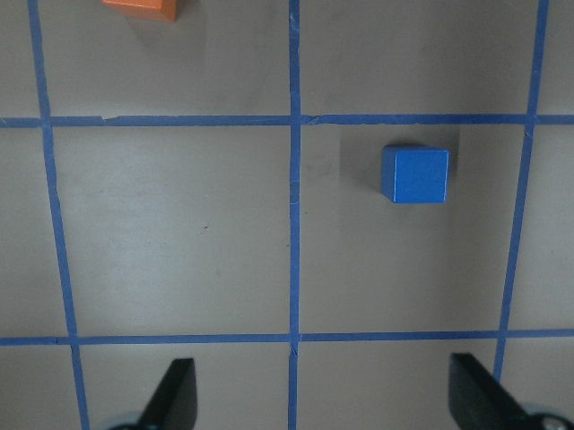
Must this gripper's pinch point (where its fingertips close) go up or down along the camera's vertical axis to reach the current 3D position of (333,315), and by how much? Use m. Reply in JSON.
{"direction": "down", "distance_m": 0.054}

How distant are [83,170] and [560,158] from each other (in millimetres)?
485

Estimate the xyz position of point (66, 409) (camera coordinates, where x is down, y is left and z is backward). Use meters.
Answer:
(0.226, 0.257, -0.481)

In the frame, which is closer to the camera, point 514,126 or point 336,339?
point 514,126

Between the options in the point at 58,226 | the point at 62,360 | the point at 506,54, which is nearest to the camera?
the point at 506,54

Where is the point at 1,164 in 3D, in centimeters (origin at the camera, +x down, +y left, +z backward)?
(-5.1, 28.8, -41.5)

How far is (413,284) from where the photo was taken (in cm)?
45.5

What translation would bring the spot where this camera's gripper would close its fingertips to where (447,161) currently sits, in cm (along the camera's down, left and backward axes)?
(-10.5, -13.0, -21.3)

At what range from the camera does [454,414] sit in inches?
5.54

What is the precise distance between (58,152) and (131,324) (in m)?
0.196

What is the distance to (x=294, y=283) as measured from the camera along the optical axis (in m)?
0.452

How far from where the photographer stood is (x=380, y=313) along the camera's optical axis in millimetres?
462

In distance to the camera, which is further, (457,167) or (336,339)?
(336,339)

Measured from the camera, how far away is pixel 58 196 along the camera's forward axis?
1.393ft

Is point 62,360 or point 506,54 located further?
point 62,360

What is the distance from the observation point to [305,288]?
453 mm

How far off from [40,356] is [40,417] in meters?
0.080

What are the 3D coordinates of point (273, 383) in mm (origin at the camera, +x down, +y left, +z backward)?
(194, 17, -479)

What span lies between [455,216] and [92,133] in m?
0.378

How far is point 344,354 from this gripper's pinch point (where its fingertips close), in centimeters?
33.2

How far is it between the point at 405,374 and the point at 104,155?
1.330 feet

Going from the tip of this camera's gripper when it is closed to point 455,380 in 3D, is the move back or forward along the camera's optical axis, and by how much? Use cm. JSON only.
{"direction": "back", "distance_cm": 2.0}

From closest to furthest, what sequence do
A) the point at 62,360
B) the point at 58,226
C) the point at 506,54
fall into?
the point at 506,54
the point at 58,226
the point at 62,360

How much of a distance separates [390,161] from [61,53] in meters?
0.327

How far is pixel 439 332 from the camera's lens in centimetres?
46.9

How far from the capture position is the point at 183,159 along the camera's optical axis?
0.418m

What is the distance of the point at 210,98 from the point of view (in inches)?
15.98
